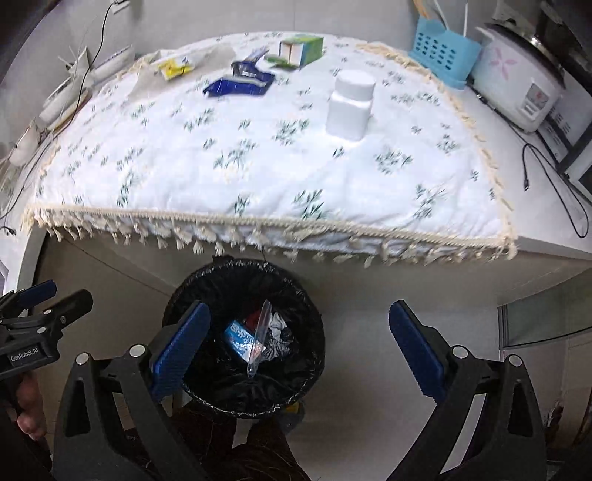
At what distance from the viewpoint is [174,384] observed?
64 millimetres

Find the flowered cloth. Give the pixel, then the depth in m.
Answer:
[258,155], 0.208 m

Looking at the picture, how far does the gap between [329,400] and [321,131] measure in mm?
995

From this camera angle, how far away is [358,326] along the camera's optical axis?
3.083 ft

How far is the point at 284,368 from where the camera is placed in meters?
0.451

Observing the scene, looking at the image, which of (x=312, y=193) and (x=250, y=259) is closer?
(x=312, y=193)

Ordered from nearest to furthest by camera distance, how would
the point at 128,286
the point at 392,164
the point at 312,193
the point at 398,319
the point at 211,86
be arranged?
the point at 398,319 < the point at 312,193 < the point at 392,164 < the point at 211,86 < the point at 128,286

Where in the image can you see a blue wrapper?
(241,83)

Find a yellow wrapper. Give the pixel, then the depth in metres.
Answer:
[175,68], 0.281 metres

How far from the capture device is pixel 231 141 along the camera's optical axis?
217 millimetres

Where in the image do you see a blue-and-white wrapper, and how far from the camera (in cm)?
(238, 339), 52.8 cm

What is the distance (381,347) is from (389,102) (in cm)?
96.0

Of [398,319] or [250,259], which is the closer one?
[398,319]

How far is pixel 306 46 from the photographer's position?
266 millimetres

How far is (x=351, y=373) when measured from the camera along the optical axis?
0.857 m

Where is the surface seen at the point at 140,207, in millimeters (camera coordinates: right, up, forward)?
(-167, 35, 192)

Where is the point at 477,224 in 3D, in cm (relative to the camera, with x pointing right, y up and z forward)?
(18.2, 1.7, 18.4)

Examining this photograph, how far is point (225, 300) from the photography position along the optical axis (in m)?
0.487

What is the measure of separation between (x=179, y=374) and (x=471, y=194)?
287 millimetres

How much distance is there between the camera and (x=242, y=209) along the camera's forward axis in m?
0.190

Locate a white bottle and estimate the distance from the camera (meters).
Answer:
(350,105), 0.183 meters

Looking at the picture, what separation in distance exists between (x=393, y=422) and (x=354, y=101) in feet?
3.891

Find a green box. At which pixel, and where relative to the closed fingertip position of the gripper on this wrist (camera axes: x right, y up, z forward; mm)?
(302, 50), offset (0, 341, 140)
